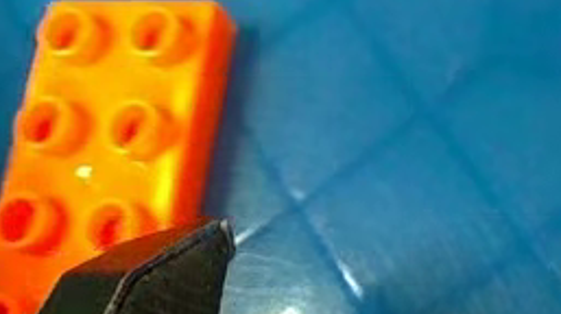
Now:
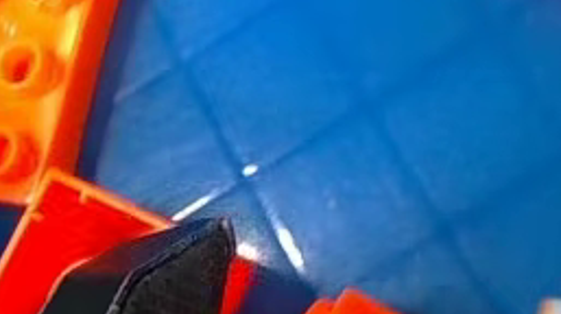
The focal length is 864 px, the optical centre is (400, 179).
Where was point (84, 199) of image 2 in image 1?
out of view
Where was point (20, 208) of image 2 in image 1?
out of view
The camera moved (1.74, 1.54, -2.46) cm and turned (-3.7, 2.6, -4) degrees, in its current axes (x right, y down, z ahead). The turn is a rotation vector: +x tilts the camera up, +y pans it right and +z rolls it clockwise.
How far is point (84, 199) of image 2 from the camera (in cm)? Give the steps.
Match in image 1: out of view, so can't triangulate
Depth by eye ≈ 12.7 cm
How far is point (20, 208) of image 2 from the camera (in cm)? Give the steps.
Match in image 1: out of view, so can't triangulate
Depth by eye ≈ 14.8 cm
